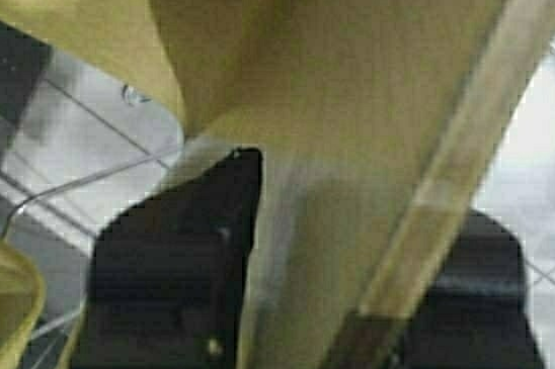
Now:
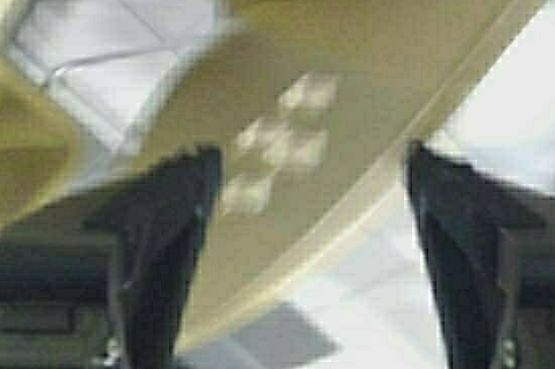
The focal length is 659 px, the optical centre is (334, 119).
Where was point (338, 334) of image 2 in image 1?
out of view
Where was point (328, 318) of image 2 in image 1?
out of view
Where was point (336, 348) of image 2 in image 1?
out of view
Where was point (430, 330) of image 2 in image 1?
out of view
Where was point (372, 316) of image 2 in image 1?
out of view
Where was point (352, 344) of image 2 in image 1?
out of view
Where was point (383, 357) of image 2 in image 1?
out of view
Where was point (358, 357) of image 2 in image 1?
out of view
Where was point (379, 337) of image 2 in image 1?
out of view
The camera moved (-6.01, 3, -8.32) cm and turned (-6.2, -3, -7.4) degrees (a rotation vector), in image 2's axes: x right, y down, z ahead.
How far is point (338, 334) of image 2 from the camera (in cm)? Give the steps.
Match in image 1: out of view, so can't triangulate
Estimated depth: about 145.3 cm
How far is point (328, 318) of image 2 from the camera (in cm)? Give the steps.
Match in image 1: out of view, so can't triangulate
Estimated depth: about 143.8 cm
